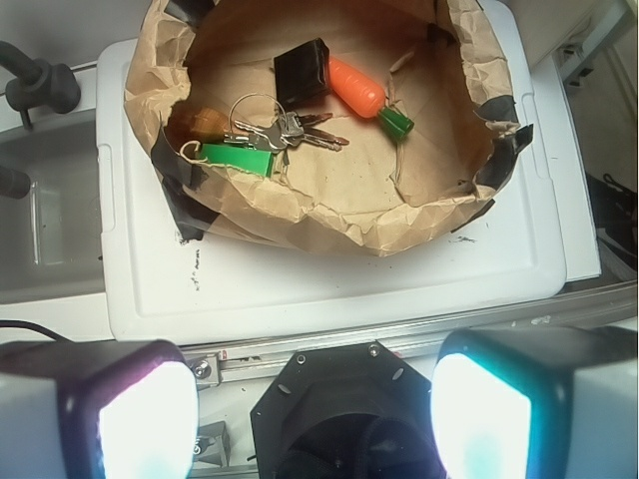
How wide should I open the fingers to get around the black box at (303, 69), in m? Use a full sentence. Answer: Width-wise, the black box at (303, 69) comes in at 0.05 metres.
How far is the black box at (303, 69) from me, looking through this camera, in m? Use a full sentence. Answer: Measured from the camera, the black box at (303, 69) is 0.28 metres away.
